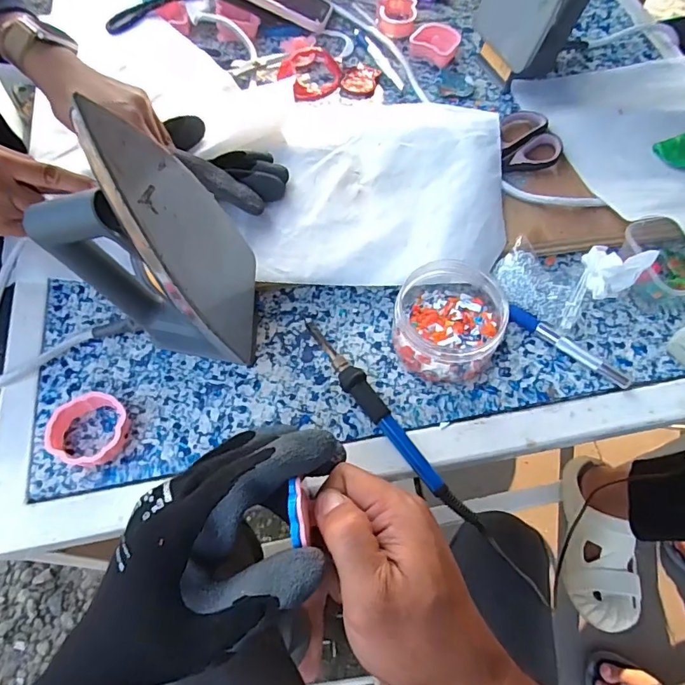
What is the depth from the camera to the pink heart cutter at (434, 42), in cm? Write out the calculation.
Opposite edges: (410, 35), (457, 53)
Actual span across the view ~ 6.2 cm
Span in pixels = sqrt((457 - 410)**2 + (53 - 35)**2) = 50 px
Focal length ~ 490 px
Distance = focal length * actual span / span in pixels = 490 * 6.2 / 50 = 60.8 cm
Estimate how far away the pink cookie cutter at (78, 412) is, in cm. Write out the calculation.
Opposite edges: (45, 429), (129, 429)
Actual span across the view ~ 6.6 cm
Span in pixels = 129 - 45 = 84 px
Distance = focal length * actual span / span in pixels = 490 * 6.6 / 84 = 38.5 cm
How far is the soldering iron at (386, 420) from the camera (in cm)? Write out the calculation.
Opposite edges: (305, 325), (484, 532)
Actual span across the view ~ 22.0 cm
Span in pixels = sqrt((484 - 305)**2 + (532 - 325)**2) = 274 px
Distance = focal length * actual span / span in pixels = 490 * 22.0 / 274 = 39.3 cm
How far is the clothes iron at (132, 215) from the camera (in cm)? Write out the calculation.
Opposite edges: (75, 96), (251, 362)
Actual span across the view ~ 22.5 cm
Span in pixels = sqrt((251 - 75)**2 + (362 - 96)**2) = 319 px
Distance = focal length * actual span / span in pixels = 490 * 22.5 / 319 = 34.6 cm
